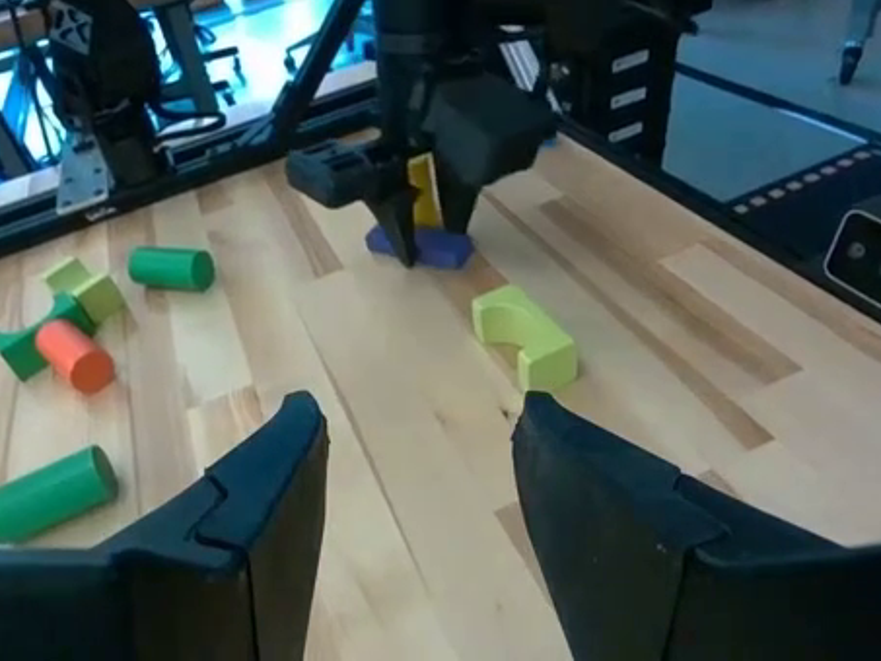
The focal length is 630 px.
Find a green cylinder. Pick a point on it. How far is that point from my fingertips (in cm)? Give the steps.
Where the fingertips would meet: at (418, 427), depth ≈ 11.0 cm
Green cylinder: at (67, 488), depth ≈ 32.6 cm
Forward = object depth - fingertip depth = 32.6 - 11.0 = 21.6 cm
Right of the fingertips ≈ -16.2 cm
Down from the fingertips ≈ 7.0 cm
Distance = √(forward² + right² + down²) = √(21.6² + (-16.2)² + 7.0²) = 27.9 cm
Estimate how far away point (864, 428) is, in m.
0.285
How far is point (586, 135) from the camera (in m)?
0.534
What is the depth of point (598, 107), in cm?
69.9
